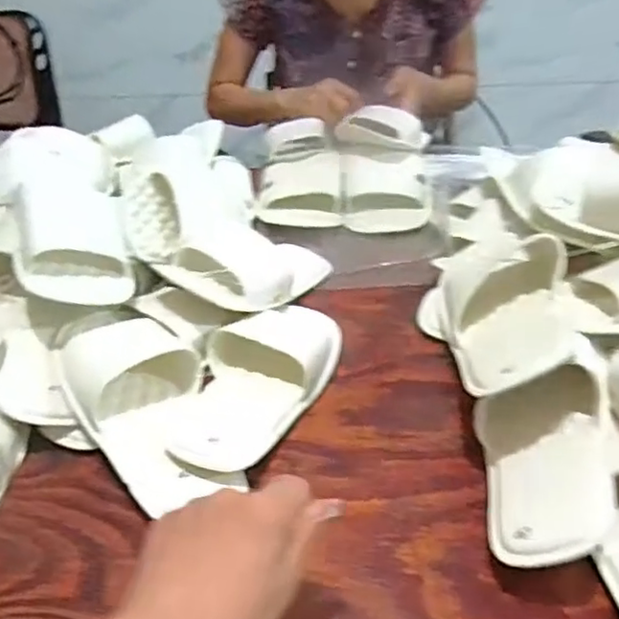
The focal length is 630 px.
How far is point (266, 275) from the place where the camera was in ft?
1.987

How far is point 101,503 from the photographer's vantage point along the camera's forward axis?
0.464m

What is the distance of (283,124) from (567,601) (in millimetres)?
790

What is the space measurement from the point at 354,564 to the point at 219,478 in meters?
0.115

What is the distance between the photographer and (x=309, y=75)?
109.2 cm

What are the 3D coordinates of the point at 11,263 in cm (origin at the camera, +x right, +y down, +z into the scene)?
(-25.2, -3.9, 53.6)

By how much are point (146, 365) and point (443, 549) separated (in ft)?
0.926

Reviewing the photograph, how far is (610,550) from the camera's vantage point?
0.411 metres

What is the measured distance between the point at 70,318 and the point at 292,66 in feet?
2.322

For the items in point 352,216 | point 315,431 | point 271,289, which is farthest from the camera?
point 352,216

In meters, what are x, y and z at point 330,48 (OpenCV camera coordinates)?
(0.034, -0.436, 1.058)

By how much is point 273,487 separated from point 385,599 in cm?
13.1

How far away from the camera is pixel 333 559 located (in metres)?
0.413

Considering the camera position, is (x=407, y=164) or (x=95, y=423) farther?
(x=407, y=164)

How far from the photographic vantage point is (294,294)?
654 millimetres

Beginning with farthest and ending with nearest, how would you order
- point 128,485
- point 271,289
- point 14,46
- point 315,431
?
point 14,46, point 271,289, point 315,431, point 128,485

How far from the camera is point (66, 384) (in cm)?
51.1

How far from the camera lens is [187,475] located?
0.460 meters

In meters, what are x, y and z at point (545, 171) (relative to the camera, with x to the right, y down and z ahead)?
(0.236, -0.137, 0.631)

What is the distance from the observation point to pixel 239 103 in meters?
1.087

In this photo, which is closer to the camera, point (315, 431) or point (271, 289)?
point (315, 431)

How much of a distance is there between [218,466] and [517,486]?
0.212 m

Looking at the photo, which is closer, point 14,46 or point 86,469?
point 86,469
